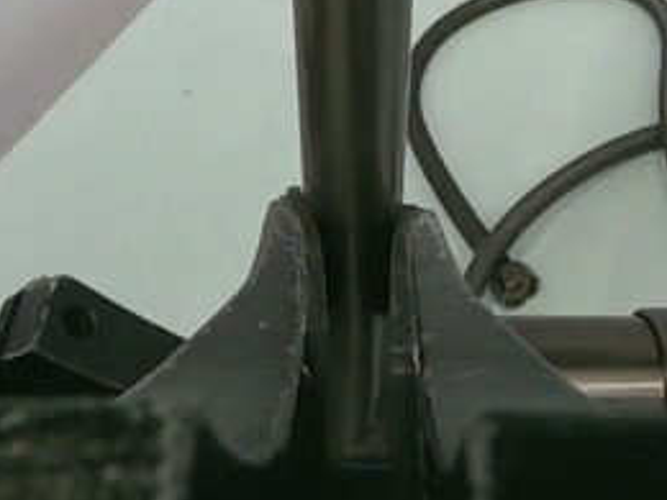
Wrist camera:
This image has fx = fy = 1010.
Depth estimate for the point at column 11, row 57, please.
Its depth is about 0.779 metres.
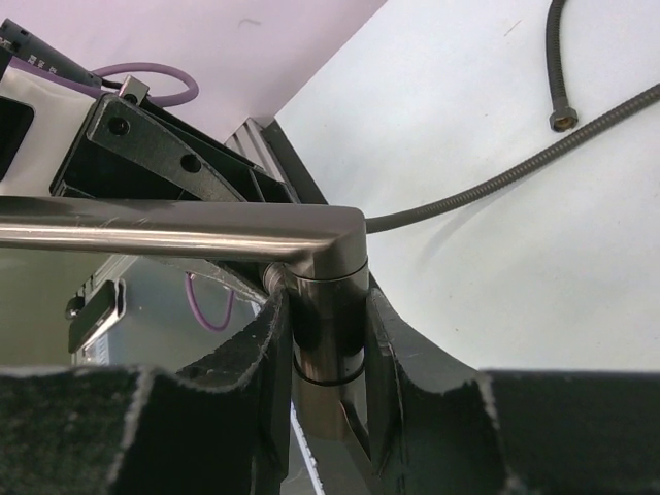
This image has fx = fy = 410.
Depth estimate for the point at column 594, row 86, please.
Its depth is about 0.401 metres.
